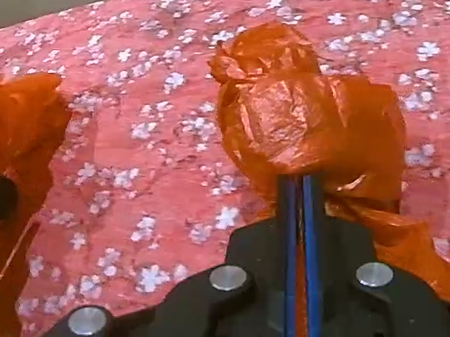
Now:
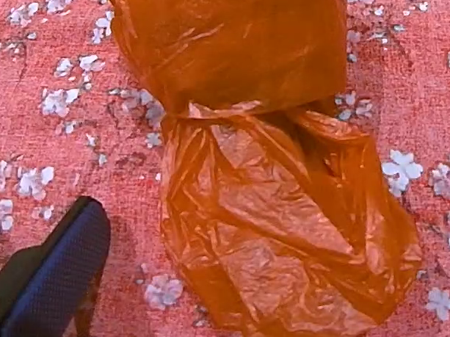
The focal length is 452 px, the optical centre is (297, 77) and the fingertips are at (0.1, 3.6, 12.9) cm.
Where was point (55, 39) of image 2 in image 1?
[140, 92]
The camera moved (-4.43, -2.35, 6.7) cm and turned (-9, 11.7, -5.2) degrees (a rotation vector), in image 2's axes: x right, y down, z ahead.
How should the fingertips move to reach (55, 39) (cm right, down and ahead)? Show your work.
Match in image 1: (140, 92)
Lens distortion: too large to triangulate
Estimated depth ≈ 14.9 cm
Right of the camera ≈ -8.9 cm
Down from the camera ≈ -1.4 cm
Offset = (right, down, depth) − fingertips = (-8.9, -1.4, 14.9) − (0.1, 3.6, 12.9) = (-9.0, -5.0, 2.0) cm
Would closing now pinch that exact spot? no
